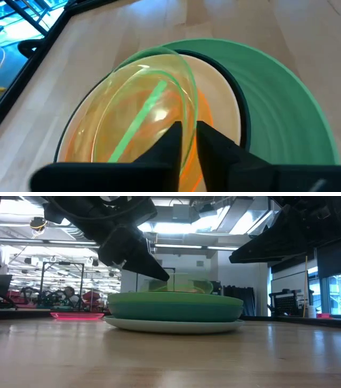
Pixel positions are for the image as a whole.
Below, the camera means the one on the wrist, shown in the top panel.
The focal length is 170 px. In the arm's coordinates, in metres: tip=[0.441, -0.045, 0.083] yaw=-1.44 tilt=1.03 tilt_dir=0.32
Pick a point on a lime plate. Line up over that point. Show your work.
Lime plate: pixel (146, 115)
Where the gripper would land: (208, 166)
Gap right in the picture ≈ -0.053 m
Gap up in the picture ≈ 0.045 m
Picture right, in the arm's axes = (cos(yaw), sin(yaw)) = (cos(-1.44), sin(-1.44)) = (0.130, -0.991)
Picture up, in the arm's axes = (-sin(yaw), cos(yaw)) = (0.991, 0.130)
Move = gap right × picture right + gap up × picture up = -0.053 × (0.130, -0.991) + 0.045 × (0.991, 0.130) = (0.038, 0.058) m
Target = tip + move = (0.441, -0.045) + (0.038, 0.058) = (0.479, 0.013) m
Distance to move = √(0.038² + 0.058²) = 0.069 m
Lined up already (within 0.02 m)? 0.069 ≥ 0.02, so no
